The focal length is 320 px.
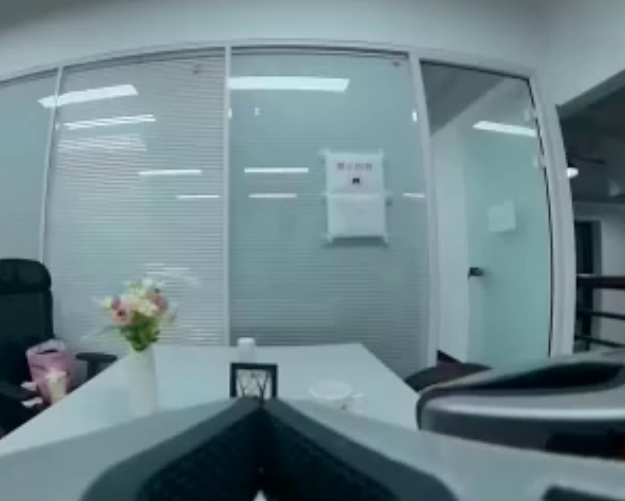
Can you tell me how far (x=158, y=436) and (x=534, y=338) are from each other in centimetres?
264.3

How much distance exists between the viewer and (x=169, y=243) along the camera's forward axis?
155.9 centimetres

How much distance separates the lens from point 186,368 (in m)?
1.06

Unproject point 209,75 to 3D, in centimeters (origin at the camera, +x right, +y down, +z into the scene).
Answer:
(-57.0, -101.3, 162.5)

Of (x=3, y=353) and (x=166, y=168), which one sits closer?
(x=3, y=353)

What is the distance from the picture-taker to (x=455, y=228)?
273.7 centimetres

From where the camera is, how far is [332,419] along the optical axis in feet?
0.31

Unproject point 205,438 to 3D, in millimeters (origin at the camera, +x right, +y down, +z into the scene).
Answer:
(-26, 49, 73)

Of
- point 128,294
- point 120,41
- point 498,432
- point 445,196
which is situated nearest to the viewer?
point 498,432

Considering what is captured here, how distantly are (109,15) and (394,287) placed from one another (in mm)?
2459

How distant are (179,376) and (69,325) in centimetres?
102.4

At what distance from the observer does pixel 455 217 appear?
2.74 m

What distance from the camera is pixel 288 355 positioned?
1.28 metres

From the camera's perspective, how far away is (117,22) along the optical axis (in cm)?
153.8

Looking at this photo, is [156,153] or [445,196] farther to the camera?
[445,196]

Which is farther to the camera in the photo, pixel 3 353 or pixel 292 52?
pixel 292 52

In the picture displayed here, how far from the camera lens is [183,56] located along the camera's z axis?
5.271 ft

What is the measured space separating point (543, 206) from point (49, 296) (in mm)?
3168

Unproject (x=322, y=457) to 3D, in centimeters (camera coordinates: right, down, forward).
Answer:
(0.4, 5.3, 7.4)

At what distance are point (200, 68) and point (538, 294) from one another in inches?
104.38

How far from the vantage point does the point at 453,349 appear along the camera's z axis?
8.846ft

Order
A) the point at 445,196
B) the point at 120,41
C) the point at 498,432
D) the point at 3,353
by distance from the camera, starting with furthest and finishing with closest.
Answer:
the point at 445,196 → the point at 120,41 → the point at 3,353 → the point at 498,432

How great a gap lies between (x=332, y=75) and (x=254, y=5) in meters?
0.70
